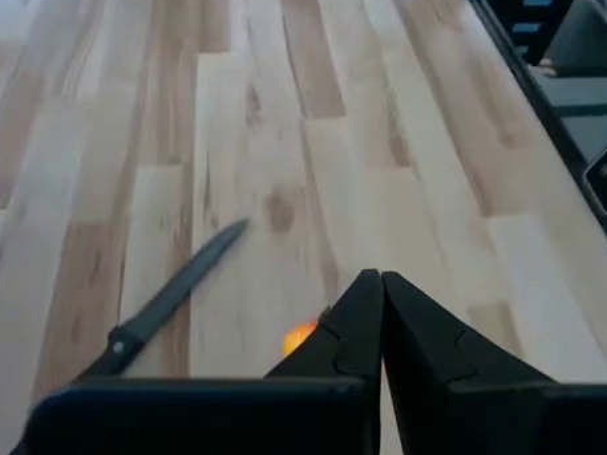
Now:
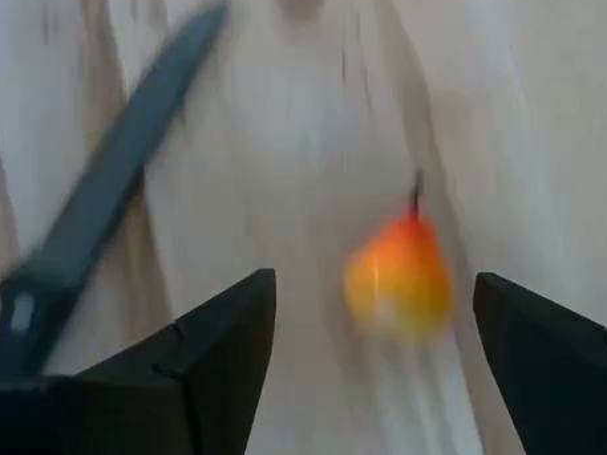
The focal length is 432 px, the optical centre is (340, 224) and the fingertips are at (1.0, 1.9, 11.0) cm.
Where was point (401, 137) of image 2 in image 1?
[321, 288]
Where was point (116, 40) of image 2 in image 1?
[192, 232]
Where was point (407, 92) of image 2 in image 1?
[325, 267]
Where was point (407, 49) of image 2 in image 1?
[328, 248]
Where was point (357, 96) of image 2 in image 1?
[302, 267]
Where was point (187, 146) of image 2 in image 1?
[214, 283]
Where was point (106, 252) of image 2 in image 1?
[162, 328]
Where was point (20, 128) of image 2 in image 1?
[137, 266]
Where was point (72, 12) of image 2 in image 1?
[176, 219]
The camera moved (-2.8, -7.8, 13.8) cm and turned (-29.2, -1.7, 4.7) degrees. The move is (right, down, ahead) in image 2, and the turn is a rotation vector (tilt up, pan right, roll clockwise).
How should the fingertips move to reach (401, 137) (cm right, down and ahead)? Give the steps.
Match in image 1: (321, 288)
Lens distortion: small
Corrected for the turn = (321, 288) rotated by (29.2, 1.7, -4.7) degrees = (329, 61)
Parallax in y = 61 - 137 = -76 px
Pixels from centre = 61 - 224 = -163 px
Depth = (focal length · move down - pixels from centre · move ahead) / parallax = (432 · (-7.8) - (-163) · 13.8) / (-76) = (-3369.6 - (-2249.4)) / (-76) = -1120.2 / (-76) = 14.7 cm
Right of the camera = (x - centre x) · depth / focal length = (401 - 340) · 14.7 / 432 = 2.1 cm
Down from the camera = (y - centre y) · depth / focal length = (137 - 224) · 14.7 / 432 = -3.0 cm
From the fingertips = (right, down, depth) - fingertips = (2.1, -3.0, 14.7) - (1.0, 1.9, 11.0) = (1.1, -4.9, 3.7) cm
If I closed now, would that point be between the fingertips? no
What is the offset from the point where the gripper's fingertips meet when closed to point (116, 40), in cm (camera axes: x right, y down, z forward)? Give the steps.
Match in image 1: (192, 232)
Lens distortion: small
Corrected for the turn = (192, 232) rotated by (29.2, 1.7, -4.7) degrees = (180, 9)
Parallax in x = 180 - 116 = 64 px
Pixels from centre = 180 - 340 = -160 px
Depth = (focal length · move right - pixels from centre · move ahead) / parallax = (432 · (-2.8) - (-160) · 13.8) / 64 = (-1209.6 - (-2208)) / 64 = 998.4 / 64 = 15.6 cm
Right of the camera ≈ -8.2 cm
Down from the camera ≈ -6.8 cm
From the fingertips = (right, down, depth) - fingertips = (-8.2, -6.8, 15.6) - (1.0, 1.9, 11.0) = (-9.2, -8.7, 4.6) cm
If I closed now, would that point be between the fingertips? no
